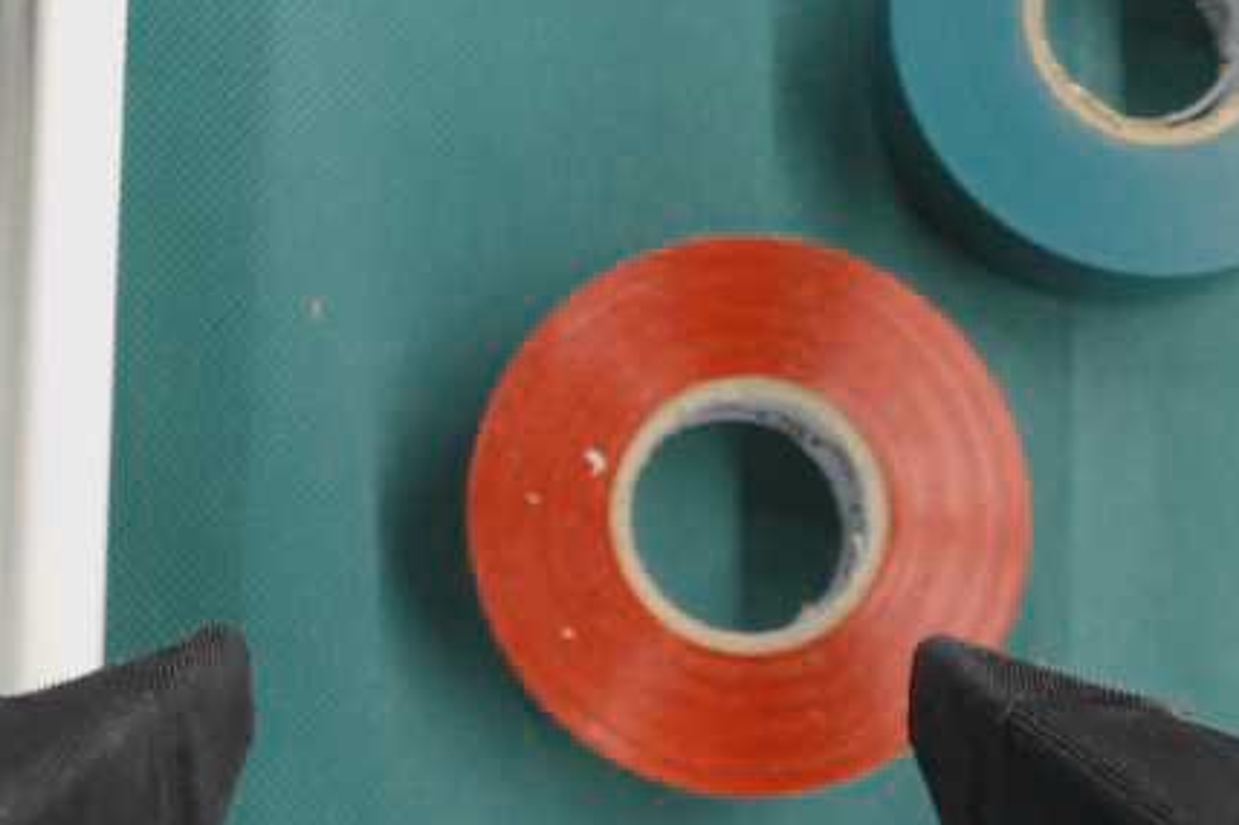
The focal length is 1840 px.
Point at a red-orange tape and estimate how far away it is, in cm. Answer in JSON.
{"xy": [791, 337], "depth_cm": 24.4}
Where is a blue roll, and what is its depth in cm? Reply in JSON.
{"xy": [1069, 186], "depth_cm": 24.9}
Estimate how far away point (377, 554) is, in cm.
25.8
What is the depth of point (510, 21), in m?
0.264
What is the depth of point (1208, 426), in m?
0.264
